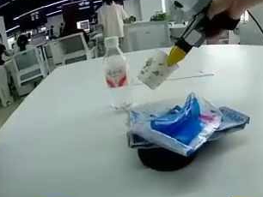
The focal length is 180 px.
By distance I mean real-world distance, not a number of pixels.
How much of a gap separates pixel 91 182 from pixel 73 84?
0.524m

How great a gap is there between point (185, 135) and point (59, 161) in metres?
0.228

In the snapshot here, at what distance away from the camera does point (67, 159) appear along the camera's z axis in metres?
0.307

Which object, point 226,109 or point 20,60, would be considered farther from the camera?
point 20,60

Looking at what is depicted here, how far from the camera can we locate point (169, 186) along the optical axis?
0.736 ft

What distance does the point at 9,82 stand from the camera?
3.083 metres

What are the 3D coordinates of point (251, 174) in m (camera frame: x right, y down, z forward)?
(0.176, 0.108, 0.207)

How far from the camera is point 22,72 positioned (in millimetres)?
2592

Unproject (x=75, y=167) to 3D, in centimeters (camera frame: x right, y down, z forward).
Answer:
(-9.9, 11.5, 28.5)

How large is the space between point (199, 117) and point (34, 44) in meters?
3.620

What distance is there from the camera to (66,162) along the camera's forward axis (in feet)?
0.985

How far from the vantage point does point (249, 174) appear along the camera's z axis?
0.208m

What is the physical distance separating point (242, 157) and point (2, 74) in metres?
3.809

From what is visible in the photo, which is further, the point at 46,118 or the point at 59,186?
the point at 46,118

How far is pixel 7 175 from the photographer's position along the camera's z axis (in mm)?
280

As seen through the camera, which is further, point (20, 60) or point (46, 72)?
point (46, 72)

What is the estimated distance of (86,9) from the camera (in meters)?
3.181
